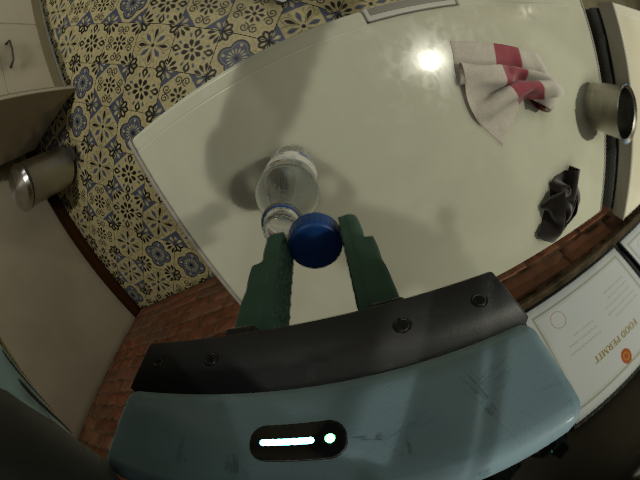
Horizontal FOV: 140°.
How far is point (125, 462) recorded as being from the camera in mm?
33

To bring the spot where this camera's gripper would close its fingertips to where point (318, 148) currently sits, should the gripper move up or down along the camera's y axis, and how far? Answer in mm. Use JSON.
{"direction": "up", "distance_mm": 131}

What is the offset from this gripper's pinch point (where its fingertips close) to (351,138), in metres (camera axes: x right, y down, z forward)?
(0.048, -0.146, 0.204)

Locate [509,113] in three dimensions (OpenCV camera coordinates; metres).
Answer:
(0.327, -0.218, 0.330)

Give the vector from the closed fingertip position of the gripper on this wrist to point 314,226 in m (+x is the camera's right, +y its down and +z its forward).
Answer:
(0.000, -0.006, -0.015)

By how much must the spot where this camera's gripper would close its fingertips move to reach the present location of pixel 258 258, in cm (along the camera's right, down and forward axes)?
(-10.5, 3.3, 29.6)

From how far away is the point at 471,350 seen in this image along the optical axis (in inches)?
1.75

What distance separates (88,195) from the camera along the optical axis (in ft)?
3.434

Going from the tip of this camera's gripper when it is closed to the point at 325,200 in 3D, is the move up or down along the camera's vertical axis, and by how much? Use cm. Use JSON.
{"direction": "up", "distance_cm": 6.0}

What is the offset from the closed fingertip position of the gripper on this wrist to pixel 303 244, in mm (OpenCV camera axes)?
(-6, 3, -9)

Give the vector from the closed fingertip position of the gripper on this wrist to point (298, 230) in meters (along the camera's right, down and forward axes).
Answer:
(-0.008, -0.004, -0.014)

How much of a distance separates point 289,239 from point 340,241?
0.028 metres

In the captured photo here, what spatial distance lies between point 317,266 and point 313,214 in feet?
0.099

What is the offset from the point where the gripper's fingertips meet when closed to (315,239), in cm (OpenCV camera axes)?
(0.1, 0.1, -1.1)

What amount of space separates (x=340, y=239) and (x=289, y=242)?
0.092 ft

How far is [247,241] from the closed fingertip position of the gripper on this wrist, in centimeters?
30.3

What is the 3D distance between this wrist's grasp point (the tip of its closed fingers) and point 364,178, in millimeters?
262

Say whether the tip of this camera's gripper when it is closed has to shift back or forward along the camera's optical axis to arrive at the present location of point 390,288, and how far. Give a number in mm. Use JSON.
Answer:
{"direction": "back", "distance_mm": 67}

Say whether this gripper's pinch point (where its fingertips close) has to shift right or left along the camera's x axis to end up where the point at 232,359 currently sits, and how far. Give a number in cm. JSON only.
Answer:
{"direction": "left", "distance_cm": 2.0}

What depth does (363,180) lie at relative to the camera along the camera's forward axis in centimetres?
38.9
